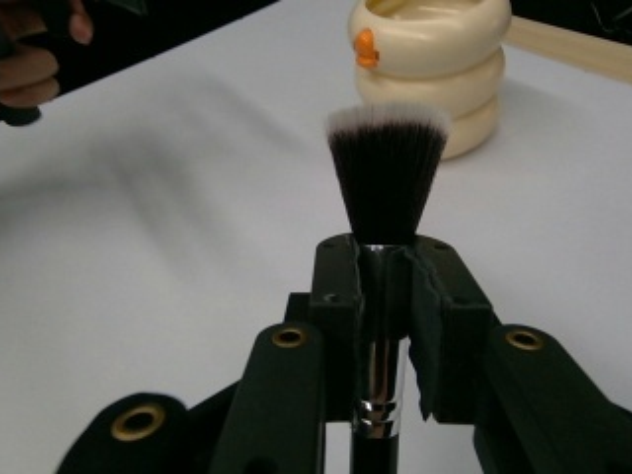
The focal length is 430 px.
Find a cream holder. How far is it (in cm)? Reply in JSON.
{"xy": [431, 58], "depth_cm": 24.8}
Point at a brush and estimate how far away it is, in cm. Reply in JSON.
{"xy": [388, 137], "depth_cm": 7.7}
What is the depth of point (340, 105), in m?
0.38
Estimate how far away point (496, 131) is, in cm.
32.3
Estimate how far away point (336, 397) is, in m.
0.07
